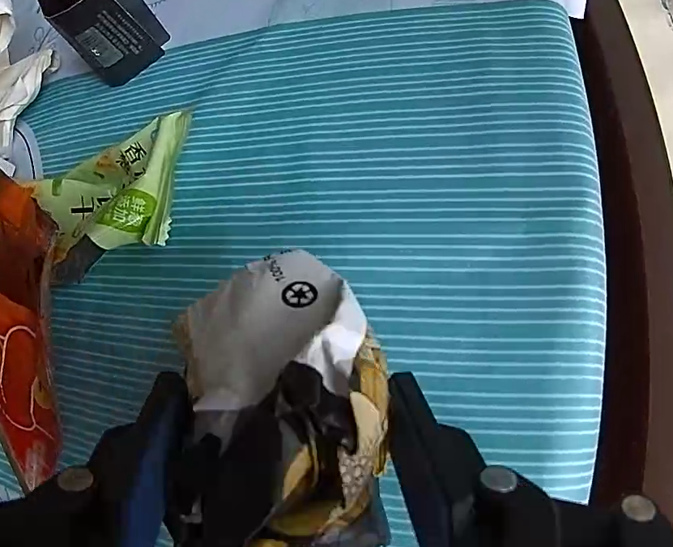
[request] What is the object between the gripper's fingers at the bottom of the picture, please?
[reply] A crumpled piece of packaging
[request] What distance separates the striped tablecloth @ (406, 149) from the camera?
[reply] 17.3 cm
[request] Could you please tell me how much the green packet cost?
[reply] I'm sorry, but I can't tell its price from the photo.
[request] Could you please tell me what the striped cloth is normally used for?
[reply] Covering and protecting a table
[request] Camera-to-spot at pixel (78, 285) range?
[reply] 19.7 cm
